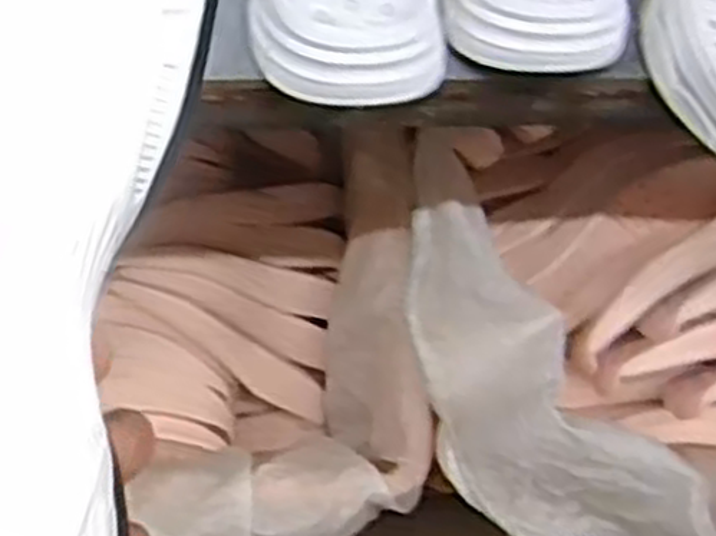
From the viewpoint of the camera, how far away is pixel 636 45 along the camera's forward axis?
22.33 inches

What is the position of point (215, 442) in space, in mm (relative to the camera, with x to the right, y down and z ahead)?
(-152, 181, 1110)

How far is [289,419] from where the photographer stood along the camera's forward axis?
1206 millimetres

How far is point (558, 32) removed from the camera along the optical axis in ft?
1.754

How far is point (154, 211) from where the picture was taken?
1201mm

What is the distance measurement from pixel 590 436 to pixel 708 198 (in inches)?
11.05

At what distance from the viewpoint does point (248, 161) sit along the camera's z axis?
1142mm

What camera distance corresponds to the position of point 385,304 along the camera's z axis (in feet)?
3.087

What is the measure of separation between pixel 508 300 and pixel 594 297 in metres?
0.148

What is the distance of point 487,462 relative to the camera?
853 millimetres

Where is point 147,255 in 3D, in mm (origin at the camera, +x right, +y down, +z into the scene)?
(-244, -15, 1181)

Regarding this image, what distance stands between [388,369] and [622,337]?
0.668 ft

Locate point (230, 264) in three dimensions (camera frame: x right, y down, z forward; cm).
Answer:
(-14.9, -0.6, 119.1)

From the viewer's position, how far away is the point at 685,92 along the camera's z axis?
0.543 metres

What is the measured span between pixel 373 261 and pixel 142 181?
0.788 m

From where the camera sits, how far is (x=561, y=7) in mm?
536

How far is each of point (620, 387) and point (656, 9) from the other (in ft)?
1.393
